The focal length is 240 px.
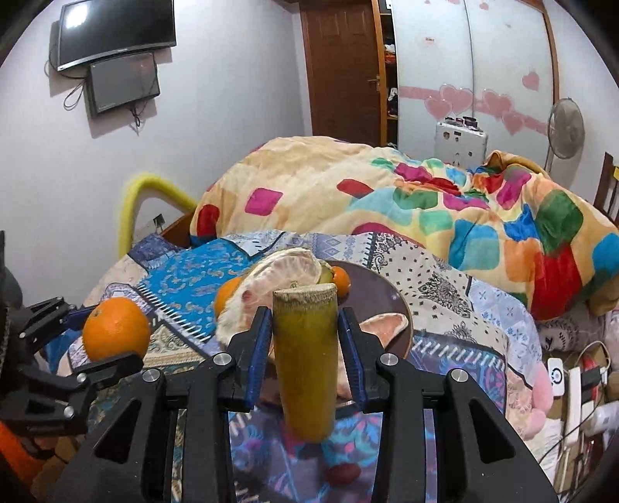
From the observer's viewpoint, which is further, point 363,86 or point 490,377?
point 363,86

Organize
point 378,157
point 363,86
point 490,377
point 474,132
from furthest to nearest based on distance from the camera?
point 363,86 > point 474,132 > point 378,157 > point 490,377

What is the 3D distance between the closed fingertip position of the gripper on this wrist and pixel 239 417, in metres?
0.125

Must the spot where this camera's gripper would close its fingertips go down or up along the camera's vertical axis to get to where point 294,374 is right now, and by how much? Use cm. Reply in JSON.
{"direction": "down", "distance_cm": 2.3}

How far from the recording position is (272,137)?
80.38 inches

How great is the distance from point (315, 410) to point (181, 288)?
10.91 inches

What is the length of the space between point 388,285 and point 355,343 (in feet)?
0.622

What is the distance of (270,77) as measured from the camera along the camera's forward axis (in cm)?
173.1

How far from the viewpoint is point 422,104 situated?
1385mm

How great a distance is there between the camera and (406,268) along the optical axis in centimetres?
36.4

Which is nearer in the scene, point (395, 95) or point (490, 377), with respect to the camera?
point (490, 377)

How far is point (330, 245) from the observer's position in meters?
0.433

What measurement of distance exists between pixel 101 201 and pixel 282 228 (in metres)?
1.015

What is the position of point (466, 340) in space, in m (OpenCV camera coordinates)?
(0.171, 0.087, 0.195)

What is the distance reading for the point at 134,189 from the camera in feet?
3.213

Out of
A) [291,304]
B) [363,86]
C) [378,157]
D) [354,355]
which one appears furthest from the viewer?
[363,86]

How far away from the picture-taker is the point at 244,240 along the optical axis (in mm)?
476

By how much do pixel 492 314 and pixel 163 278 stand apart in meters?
0.565

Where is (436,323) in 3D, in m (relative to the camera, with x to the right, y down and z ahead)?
(0.143, 0.071, 0.220)

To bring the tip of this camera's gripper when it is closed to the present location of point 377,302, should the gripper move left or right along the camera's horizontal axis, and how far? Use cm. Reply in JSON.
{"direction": "right", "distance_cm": 8.2}

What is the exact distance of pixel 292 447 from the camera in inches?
5.76

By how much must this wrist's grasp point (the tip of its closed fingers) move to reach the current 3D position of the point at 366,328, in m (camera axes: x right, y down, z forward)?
(0.057, 0.028, 0.076)

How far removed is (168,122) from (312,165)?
1009mm

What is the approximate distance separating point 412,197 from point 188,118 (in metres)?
1.364

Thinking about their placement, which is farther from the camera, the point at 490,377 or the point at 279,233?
the point at 279,233

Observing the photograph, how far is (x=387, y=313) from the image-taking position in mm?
225

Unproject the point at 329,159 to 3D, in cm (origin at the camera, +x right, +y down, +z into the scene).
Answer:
(9.0, -32.6, 75.3)
